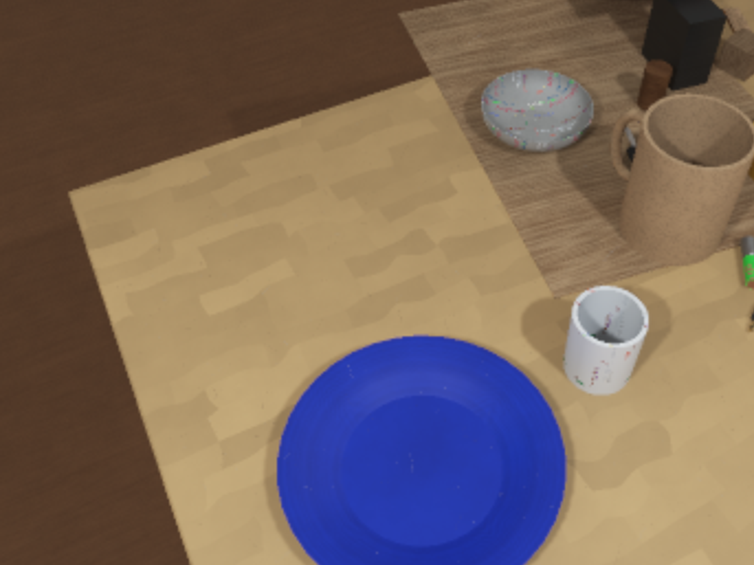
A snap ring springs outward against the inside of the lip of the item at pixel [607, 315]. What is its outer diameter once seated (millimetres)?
50 mm
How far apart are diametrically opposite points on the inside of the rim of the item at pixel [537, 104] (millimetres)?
111 mm
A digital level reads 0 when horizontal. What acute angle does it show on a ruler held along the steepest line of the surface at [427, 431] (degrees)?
0°
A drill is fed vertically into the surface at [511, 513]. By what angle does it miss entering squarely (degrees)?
22°
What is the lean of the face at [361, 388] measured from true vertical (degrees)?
67°
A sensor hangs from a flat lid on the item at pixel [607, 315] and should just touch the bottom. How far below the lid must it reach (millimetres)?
66 mm
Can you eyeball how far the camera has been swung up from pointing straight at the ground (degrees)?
38°
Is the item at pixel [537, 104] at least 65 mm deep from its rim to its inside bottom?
nope
